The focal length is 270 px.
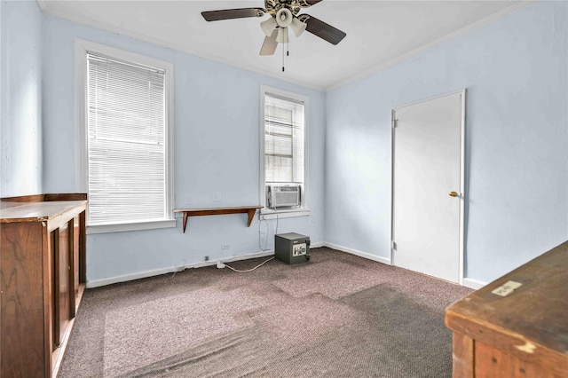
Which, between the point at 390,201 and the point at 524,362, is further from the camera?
the point at 390,201

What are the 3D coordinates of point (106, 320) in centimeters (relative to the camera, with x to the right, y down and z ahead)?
(-137, 102, 210)

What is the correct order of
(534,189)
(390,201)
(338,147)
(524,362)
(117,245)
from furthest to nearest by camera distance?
(338,147) → (390,201) → (117,245) → (534,189) → (524,362)

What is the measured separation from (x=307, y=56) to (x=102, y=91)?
235cm

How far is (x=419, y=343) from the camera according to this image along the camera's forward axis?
1810 mm

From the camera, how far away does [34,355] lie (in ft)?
3.66

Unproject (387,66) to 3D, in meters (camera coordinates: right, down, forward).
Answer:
(1.36, -1.60, 3.58)

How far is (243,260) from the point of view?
3.72m

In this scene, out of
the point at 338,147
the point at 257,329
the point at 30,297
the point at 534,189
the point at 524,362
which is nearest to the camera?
the point at 524,362

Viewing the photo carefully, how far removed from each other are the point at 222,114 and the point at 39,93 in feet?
5.81

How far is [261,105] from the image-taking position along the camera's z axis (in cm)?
385

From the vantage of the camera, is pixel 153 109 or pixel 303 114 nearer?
pixel 153 109

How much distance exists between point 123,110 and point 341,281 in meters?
2.99

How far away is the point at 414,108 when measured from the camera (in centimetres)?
326

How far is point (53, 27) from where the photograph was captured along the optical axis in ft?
8.43

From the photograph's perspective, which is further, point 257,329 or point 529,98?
point 529,98

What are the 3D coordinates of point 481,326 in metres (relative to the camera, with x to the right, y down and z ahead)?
(0.41, 0.29, 0.57)

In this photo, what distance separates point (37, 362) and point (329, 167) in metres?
3.98

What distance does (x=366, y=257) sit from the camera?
3887mm

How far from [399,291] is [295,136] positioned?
8.70ft

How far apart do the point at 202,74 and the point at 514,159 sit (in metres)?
3.44

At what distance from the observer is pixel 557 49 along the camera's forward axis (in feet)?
7.32

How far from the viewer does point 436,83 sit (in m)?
3.07
